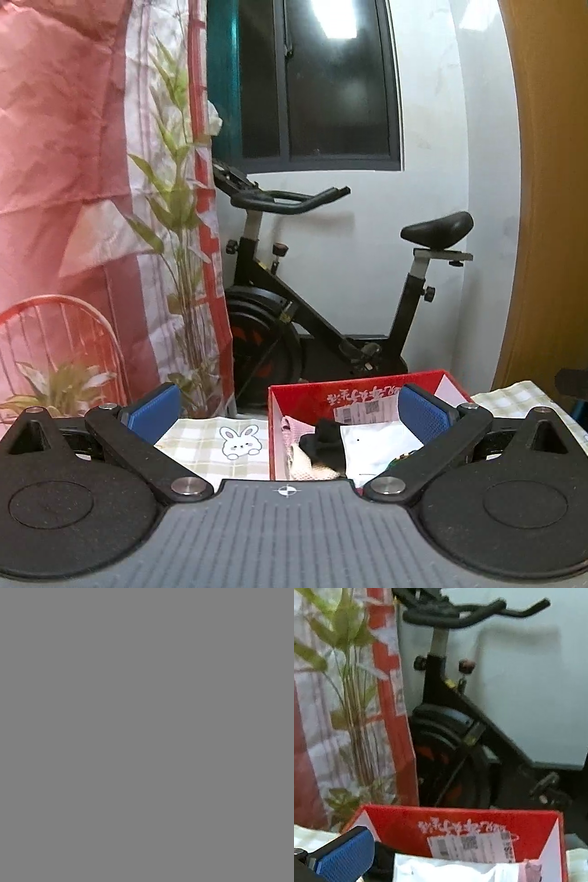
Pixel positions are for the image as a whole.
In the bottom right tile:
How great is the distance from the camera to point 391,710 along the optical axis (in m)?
1.12

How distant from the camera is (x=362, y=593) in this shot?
95.2cm

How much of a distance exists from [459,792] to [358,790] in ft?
1.37

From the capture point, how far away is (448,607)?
1076 millimetres

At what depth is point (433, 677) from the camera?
1214 mm

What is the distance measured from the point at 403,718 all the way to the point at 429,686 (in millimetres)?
151

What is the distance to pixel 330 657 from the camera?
901 mm

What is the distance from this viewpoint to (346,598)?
90.8 cm

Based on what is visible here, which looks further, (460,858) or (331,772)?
(331,772)

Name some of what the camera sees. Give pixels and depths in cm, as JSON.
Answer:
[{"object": "exercise bike", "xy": [495, 731], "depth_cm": 116.9}]

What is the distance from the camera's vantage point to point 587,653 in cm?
118.7

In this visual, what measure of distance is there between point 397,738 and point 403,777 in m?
0.14

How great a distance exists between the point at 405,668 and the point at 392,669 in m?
0.24

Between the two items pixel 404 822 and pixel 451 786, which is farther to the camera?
pixel 451 786

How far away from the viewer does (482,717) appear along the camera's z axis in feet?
3.89

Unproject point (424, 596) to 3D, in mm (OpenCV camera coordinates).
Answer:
(-67, -478, 1189)

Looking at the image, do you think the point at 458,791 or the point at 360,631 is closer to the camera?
the point at 360,631

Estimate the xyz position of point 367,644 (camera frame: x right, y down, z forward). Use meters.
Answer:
(-0.215, -0.258, 1.001)
